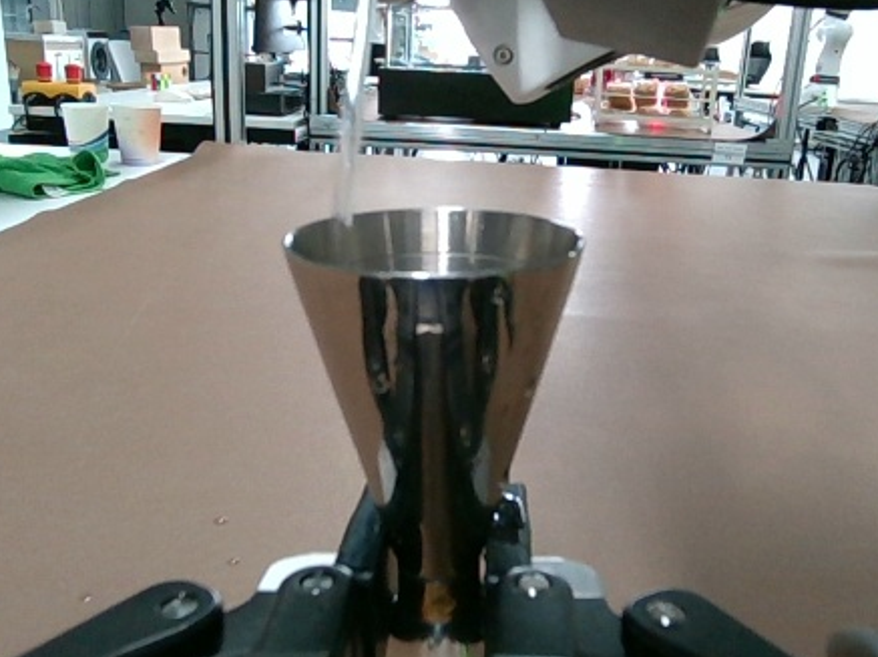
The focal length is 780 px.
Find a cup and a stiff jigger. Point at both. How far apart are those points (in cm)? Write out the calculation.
Cup: pixel (81, 119), depth: about 117.5 cm
Stiff jigger: pixel (434, 302), depth: about 9.9 cm
Difference across the image: about 65.4 cm
Depth difference = 117.5 - 9.9 = 107.6 cm
Straight-line distance = sqrt(difference across the image^2 + depth difference^2) = sqrt(65.4^2 + 107.6^2) = 125.9 cm
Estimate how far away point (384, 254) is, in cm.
13.1
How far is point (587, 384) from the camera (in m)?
0.47
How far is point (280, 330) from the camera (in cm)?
52.4
